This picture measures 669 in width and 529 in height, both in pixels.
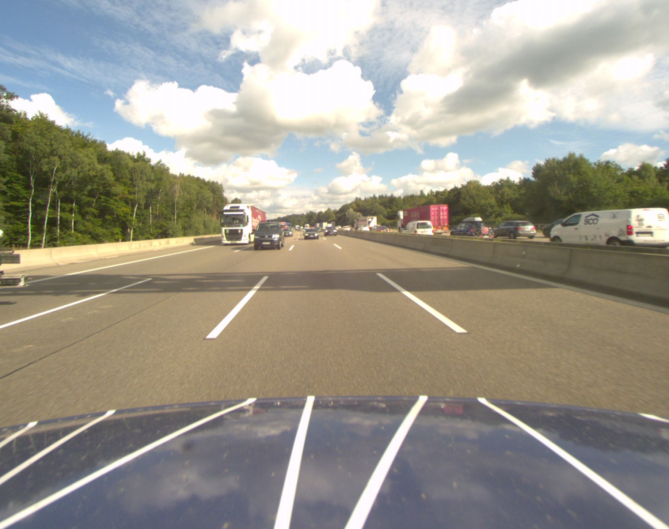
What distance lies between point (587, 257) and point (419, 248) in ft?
38.4

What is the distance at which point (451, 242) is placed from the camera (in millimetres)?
15956

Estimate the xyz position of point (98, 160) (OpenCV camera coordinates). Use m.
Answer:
(-33.38, -14.64, 43.42)

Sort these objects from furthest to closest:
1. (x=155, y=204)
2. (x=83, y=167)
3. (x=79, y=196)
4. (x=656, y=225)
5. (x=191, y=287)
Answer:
(x=155, y=204), (x=79, y=196), (x=83, y=167), (x=656, y=225), (x=191, y=287)

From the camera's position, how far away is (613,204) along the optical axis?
151 ft

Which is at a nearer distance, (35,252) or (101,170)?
(35,252)

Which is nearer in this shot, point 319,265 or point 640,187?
point 319,265

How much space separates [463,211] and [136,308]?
8044cm

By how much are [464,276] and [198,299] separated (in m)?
7.71

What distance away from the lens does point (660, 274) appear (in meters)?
6.70

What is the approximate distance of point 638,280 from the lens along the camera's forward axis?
23.3 ft

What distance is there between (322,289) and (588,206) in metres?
52.6

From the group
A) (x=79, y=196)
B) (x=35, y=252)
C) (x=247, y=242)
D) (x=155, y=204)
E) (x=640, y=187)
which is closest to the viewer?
(x=35, y=252)

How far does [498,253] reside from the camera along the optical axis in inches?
474

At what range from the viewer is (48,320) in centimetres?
631

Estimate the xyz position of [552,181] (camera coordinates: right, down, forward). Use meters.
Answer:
(31.30, -12.24, 49.38)

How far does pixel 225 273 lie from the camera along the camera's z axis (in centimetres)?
1225

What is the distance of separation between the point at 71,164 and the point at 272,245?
35.8 meters

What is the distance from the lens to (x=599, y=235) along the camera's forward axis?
1551 centimetres

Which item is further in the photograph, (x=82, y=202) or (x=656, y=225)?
(x=82, y=202)

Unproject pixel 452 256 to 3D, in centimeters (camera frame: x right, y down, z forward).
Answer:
(524, -44, 1544)

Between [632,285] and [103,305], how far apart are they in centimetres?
1137

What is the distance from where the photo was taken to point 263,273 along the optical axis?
12061 mm
